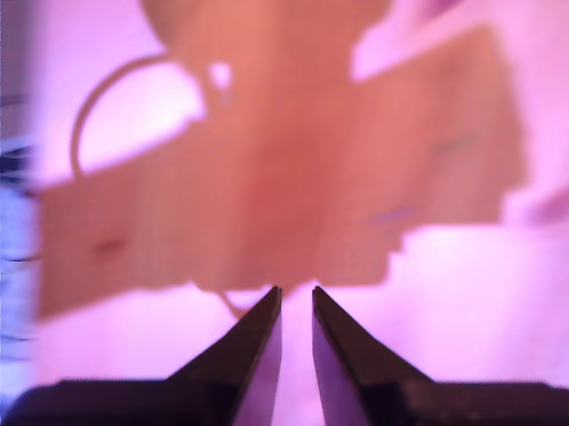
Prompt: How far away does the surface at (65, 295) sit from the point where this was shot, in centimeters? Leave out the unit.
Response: 18.1

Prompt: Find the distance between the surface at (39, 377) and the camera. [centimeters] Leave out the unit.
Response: 19.1

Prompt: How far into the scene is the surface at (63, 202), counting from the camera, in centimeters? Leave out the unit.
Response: 17.0

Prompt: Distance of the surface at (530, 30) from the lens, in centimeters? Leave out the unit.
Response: 16.3

